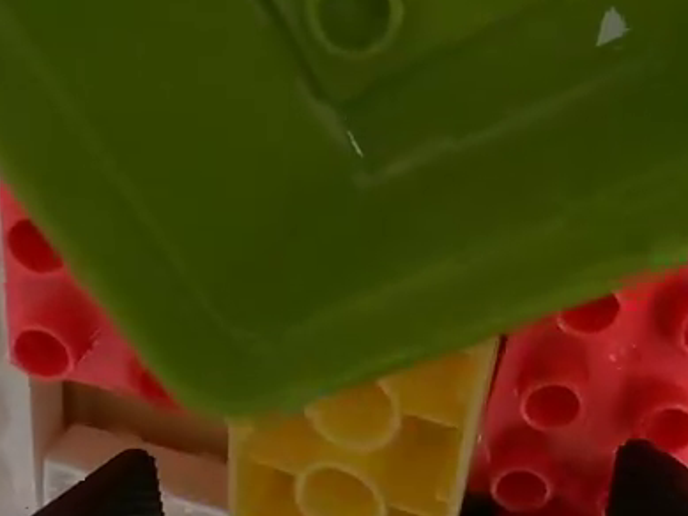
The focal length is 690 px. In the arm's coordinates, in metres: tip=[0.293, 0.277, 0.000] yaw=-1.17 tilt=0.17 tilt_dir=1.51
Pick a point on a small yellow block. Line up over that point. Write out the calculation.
Small yellow block: at (342, 492)
Spot straight below the gripper: (386, 483)
Error right in the picture: about -0.006 m
Error up in the picture: about 0.002 m
Picture right, in the arm's axes = (cos(yaw), sin(yaw)) = (cos(-1.17), sin(-1.17)) = (0.390, -0.921)
Picture up, in the arm's axes = (-sin(yaw), cos(yaw)) = (0.921, 0.390)
Move = error right * picture right + error up * picture up = -0.006 * (0.390, -0.921) + 0.002 * (0.921, 0.390) = (0.000, 0.006) m
Target = tip + move = (0.293, 0.277) + (0.000, 0.006) = (0.293, 0.283) m
Distance to move = sqrt(0.000^2 + 0.006^2) = 0.006 m
Lined up before moving (within 0.02 m)? 0.006 < 0.02, so yes
